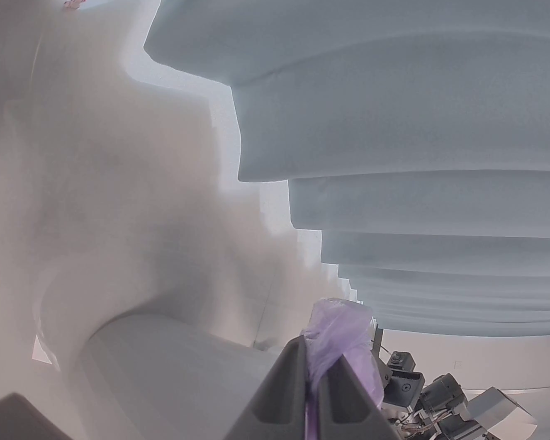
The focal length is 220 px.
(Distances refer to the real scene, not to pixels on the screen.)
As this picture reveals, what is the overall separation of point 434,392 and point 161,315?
0.402 m

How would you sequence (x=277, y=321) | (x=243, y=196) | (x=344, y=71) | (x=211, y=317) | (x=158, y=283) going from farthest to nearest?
(x=277, y=321) > (x=243, y=196) > (x=211, y=317) > (x=158, y=283) > (x=344, y=71)

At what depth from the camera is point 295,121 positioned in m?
0.249

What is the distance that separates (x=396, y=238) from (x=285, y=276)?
0.288 m

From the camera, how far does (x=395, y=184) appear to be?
1.041 ft

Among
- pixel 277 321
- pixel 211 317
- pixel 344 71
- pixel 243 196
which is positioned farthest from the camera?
pixel 277 321

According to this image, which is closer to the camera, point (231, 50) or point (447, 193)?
point (231, 50)

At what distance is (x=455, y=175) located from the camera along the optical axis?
261 mm

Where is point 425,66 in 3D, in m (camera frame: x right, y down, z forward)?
(0.148, -0.161, 0.159)

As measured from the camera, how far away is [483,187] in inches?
9.37

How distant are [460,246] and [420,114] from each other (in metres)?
0.391

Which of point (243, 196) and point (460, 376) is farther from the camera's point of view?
point (460, 376)

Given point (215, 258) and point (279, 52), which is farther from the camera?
point (215, 258)

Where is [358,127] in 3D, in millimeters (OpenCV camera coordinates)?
(89, -102, 211)

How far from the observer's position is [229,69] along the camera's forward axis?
0.831 ft

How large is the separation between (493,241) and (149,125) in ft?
2.235

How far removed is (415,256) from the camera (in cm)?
44.5

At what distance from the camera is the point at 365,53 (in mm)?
186

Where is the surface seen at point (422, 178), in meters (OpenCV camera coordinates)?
(0.234, -0.069, 0.291)

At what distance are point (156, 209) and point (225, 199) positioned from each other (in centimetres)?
12.1

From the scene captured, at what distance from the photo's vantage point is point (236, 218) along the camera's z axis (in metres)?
0.374

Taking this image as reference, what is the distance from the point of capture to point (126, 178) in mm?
220

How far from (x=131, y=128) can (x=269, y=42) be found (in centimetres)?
18.3
